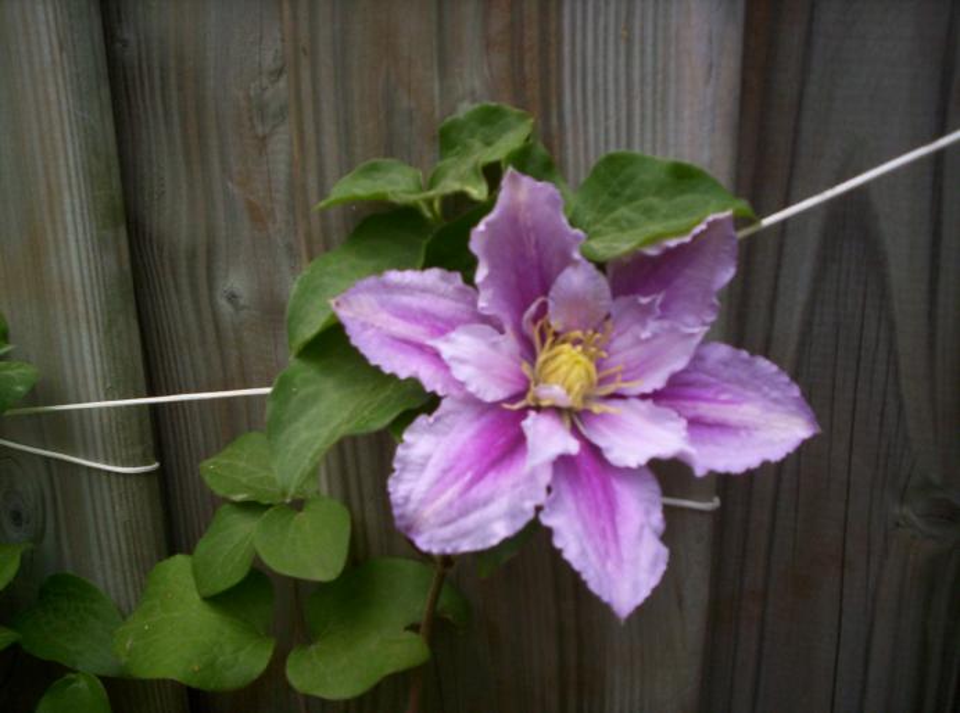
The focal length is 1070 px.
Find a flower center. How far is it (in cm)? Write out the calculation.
Pixel: (566, 371)
Endpoints: (541, 351), (593, 390)
Size in the image = sqrt((593 - 541)^2 + (390 - 351)^2) = 65 px
Actual size ≈ 1.8 cm
Depth = focal length * actual size / size in the image = 1070 * 1.8 / 65 = 29.6 cm
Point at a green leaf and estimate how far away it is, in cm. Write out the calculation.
Pixel: (645, 203)
Endpoints: (570, 214), (744, 201)
Size in the image = sqrt((744 - 570)^2 + (214 - 201)^2) = 174 px
Actual size ≈ 5.1 cm
Depth = focal length * actual size / size in the image = 1070 * 5.1 / 174 = 31.4 cm
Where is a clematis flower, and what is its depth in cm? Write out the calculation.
Pixel: (566, 387)
Endpoints: (350, 337), (816, 429)
Size in the image = sqrt((816 - 350)^2 + (429 - 337)^2) = 475 px
Actual size ≈ 13.4 cm
Depth = focal length * actual size / size in the image = 1070 * 13.4 / 475 = 30.2 cm
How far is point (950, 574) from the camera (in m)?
0.369
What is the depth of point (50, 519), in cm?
43.6
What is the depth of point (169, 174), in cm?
39.9
